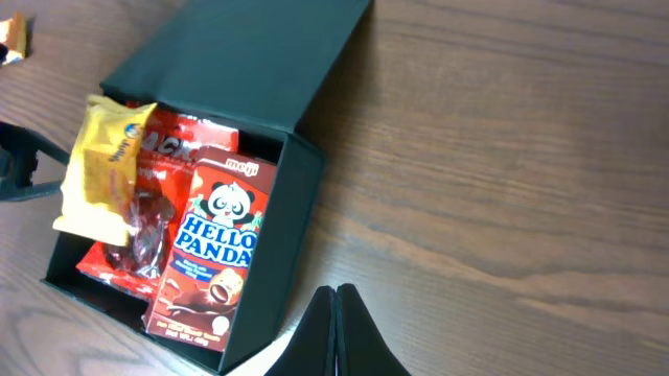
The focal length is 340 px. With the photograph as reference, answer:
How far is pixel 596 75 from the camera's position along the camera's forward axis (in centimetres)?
25.8

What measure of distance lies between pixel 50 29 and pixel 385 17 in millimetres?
462

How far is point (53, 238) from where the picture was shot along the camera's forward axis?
0.41 m

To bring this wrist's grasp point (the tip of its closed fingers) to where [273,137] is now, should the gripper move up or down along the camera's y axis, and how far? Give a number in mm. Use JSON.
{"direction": "up", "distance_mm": 73}

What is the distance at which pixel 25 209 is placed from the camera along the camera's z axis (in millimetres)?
430

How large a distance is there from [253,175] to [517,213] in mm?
205

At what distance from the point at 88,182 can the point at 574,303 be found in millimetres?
365

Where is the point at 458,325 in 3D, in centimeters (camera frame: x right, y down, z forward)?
(10.0, 10.9, 26.5)

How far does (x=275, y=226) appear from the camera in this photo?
0.26 metres

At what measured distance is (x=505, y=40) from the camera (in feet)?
0.92

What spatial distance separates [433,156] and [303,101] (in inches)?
4.67

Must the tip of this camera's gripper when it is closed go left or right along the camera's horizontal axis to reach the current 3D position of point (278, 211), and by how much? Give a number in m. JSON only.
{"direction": "left", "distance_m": 0.039}

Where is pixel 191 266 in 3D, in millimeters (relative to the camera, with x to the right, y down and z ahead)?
(-99, 57, 240)

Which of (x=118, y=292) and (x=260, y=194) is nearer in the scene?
(x=260, y=194)

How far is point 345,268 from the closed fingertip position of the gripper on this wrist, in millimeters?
206

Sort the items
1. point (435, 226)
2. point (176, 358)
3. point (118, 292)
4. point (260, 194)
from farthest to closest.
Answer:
point (176, 358), point (118, 292), point (435, 226), point (260, 194)

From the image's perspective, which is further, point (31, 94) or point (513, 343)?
point (31, 94)

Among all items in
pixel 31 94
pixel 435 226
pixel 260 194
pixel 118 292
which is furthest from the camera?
pixel 31 94

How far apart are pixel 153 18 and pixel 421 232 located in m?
0.40

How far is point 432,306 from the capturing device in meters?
0.27

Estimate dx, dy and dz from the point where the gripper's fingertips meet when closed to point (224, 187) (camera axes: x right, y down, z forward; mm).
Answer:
(-78, -34, 152)

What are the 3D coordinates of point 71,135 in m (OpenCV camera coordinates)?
(-0.327, -0.064, 0.422)

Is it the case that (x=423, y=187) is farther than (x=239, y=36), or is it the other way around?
(x=239, y=36)

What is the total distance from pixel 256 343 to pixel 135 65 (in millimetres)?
269

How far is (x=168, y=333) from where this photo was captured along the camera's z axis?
0.778 ft

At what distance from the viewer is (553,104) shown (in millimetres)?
264

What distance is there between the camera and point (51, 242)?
0.41 metres
